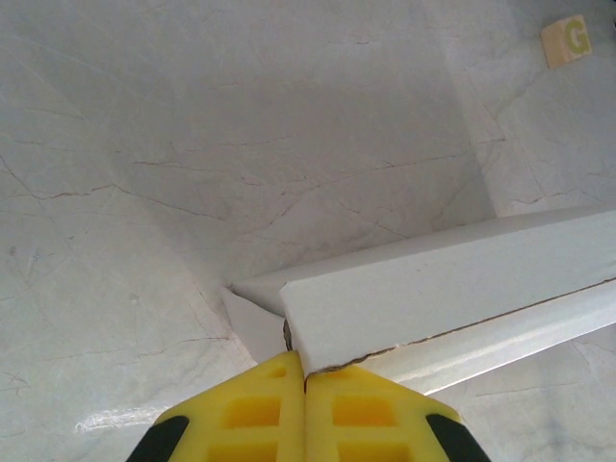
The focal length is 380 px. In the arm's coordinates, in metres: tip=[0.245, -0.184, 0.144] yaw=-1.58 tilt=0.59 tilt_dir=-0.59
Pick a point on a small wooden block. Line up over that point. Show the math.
Small wooden block: at (565, 40)
Going straight down, the gripper lands at: (233, 309)
Error right in the image ≈ 0.242 m
Error up in the image ≈ 0.180 m
Image right, in the arm's axes = (cos(yaw), sin(yaw)) = (cos(-1.58), sin(-1.58)) = (-0.009, -1.000)
Image up, in the arm's axes = (-sin(yaw), cos(yaw)) = (1.000, -0.009)
Move = error right × image right + error up × image up = 0.242 × (-0.009, -1.000) + 0.180 × (1.000, -0.009) = (0.178, -0.244) m
New position = tip + move = (0.245, -0.184) + (0.178, -0.244) = (0.423, -0.428) m
Length of the move = √(0.178² + (-0.244)²) = 0.302 m
Lined up to begin with (within 0.02 m)? 0.302 ≥ 0.02, so no
